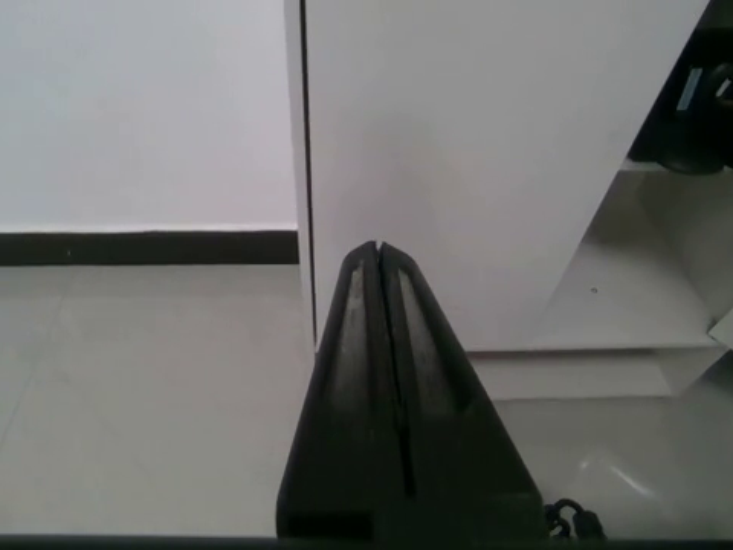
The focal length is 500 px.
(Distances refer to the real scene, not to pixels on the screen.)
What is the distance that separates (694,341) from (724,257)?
98 mm

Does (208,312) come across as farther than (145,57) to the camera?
Yes

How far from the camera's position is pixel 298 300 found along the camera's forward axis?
706mm

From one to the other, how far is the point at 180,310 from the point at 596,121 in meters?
0.563

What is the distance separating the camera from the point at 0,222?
2.152 ft

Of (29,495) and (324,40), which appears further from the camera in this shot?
(29,495)

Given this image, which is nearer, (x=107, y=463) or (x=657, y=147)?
(x=657, y=147)

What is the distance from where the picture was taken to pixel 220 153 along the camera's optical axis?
2.005 feet

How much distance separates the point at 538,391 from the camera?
0.652 metres

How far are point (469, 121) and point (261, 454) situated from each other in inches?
17.48

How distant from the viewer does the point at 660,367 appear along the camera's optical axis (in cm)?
68.0

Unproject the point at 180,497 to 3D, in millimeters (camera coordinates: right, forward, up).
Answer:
(-210, 540, -251)

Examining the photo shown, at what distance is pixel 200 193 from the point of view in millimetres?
652

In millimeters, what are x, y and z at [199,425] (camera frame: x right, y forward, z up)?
(-206, 591, -185)

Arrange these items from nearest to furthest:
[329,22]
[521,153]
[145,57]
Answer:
[329,22], [521,153], [145,57]

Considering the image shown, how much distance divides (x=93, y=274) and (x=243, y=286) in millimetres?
228

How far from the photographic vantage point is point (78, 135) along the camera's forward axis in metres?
0.577

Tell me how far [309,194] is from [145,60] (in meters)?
0.311

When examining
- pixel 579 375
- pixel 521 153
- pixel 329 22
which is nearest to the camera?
pixel 329 22

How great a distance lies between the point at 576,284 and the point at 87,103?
2.003 feet

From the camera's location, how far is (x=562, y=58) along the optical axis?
0.300 meters

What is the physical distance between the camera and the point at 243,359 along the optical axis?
25.49 inches

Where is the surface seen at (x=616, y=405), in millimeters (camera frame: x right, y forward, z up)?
(327, 661, -172)
